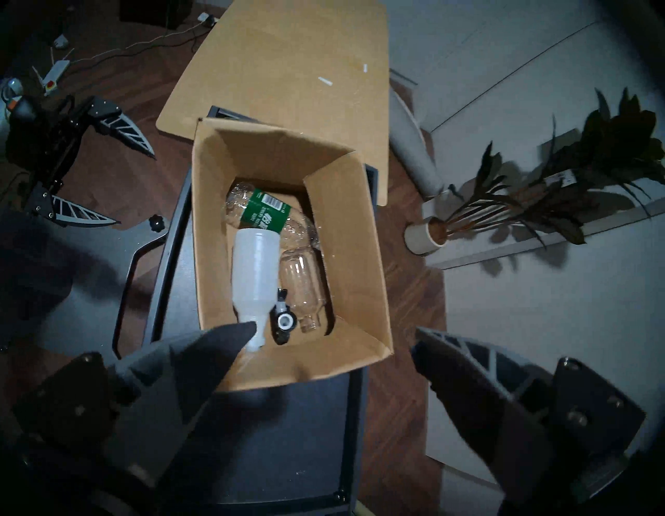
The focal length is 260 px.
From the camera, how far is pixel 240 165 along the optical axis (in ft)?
1.229

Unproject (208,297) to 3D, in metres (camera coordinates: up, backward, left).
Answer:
(-0.044, -0.263, 0.129)

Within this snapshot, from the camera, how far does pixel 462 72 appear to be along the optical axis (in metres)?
1.811

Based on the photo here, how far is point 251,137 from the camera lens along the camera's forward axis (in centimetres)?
32.6

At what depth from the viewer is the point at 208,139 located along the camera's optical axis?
0.292m

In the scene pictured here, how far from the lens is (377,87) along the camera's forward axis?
84.5 cm

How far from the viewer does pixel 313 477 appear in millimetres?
400

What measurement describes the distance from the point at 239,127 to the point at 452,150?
2248 millimetres

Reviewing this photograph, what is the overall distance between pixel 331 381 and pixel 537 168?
1.553 metres

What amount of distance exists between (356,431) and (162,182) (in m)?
1.308

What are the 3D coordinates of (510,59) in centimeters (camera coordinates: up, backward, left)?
(143.3, -147.3, -132.9)

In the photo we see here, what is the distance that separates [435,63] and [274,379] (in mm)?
2758

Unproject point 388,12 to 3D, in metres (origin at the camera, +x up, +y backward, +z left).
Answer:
(1.852, -1.608, -0.454)

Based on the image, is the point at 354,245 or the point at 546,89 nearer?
the point at 354,245

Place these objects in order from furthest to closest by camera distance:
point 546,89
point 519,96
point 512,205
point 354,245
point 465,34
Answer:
point 465,34, point 519,96, point 546,89, point 512,205, point 354,245

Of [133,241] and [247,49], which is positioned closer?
[247,49]

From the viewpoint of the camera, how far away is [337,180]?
40.6 centimetres

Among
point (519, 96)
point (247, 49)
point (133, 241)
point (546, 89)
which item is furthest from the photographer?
point (519, 96)

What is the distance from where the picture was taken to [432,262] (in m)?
1.812

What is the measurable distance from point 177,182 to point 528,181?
1.869m

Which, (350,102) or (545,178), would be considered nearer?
(350,102)

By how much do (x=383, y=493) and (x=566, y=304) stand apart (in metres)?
1.513

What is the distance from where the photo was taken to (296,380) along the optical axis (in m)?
0.278
